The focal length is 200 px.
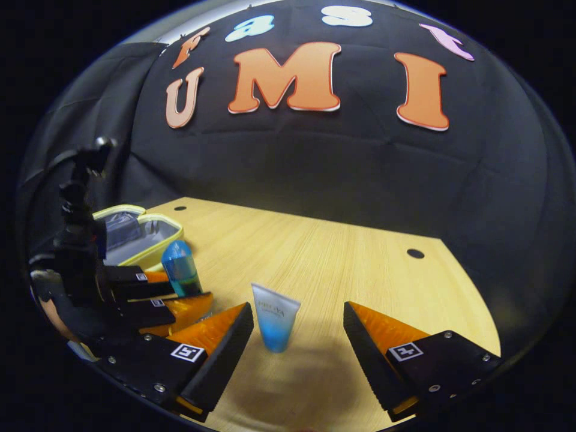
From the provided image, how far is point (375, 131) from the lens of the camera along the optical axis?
0.422m

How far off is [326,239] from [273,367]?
387 millimetres

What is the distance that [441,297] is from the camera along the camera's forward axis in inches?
10.29

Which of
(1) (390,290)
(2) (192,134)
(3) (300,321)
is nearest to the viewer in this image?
(3) (300,321)

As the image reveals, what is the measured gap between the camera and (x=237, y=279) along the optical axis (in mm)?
341

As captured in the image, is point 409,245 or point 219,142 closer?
point 409,245

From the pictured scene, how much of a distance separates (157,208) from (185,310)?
727 mm

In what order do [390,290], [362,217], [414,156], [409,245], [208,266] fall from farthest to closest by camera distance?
1. [362,217]
2. [409,245]
3. [414,156]
4. [208,266]
5. [390,290]

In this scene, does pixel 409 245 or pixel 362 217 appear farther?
pixel 362 217

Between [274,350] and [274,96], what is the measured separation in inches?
25.45

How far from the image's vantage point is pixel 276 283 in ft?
1.109

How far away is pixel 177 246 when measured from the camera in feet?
0.616

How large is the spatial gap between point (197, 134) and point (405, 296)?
0.835m

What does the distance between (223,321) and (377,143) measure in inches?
20.62

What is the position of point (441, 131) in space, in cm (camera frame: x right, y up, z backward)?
(40.2, 26.1, -34.2)

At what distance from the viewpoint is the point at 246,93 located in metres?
0.480

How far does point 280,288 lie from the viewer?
32.6 centimetres

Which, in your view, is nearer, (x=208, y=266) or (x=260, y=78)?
(x=208, y=266)

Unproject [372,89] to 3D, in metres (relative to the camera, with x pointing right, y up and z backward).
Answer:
(0.212, 0.377, -0.362)

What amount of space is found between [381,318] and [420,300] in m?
0.268

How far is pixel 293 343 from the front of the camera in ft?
0.694

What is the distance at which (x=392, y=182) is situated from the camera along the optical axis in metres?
0.476

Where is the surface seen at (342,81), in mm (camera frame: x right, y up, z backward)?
(136, 404, -379)
